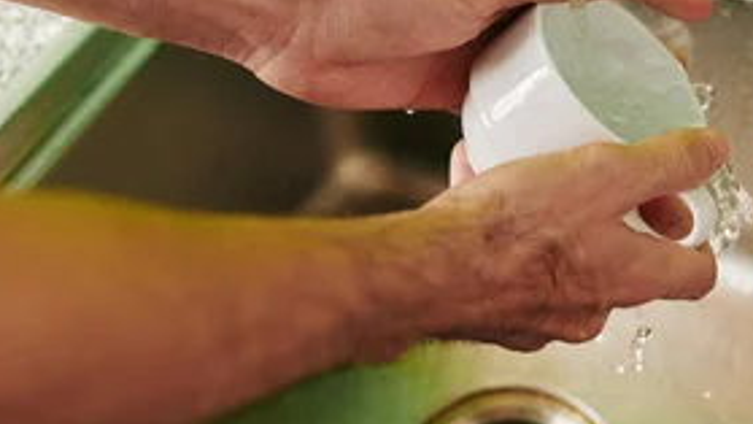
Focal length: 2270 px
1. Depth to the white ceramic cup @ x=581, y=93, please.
Measured from the camera, the white ceramic cup @ x=581, y=93 is 93.0 cm away.
